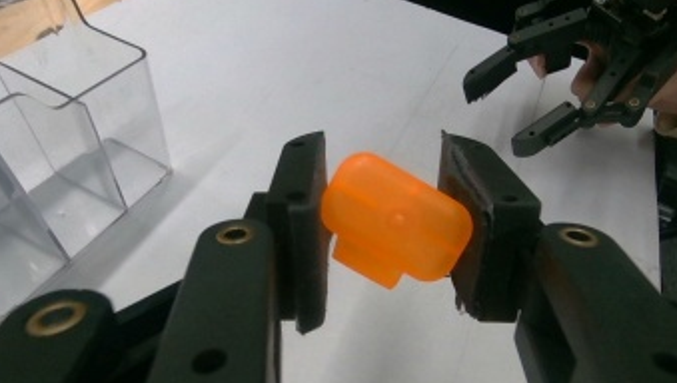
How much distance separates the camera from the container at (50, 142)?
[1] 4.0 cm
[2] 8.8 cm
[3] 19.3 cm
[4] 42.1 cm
3
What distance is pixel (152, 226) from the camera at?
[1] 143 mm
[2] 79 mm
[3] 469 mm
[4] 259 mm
4
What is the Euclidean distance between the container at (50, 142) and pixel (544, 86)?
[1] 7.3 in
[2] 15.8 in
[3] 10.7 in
2
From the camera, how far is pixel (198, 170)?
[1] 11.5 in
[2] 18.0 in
1
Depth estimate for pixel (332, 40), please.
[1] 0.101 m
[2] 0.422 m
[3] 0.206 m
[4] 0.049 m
2
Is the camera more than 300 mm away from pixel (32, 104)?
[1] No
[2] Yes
1
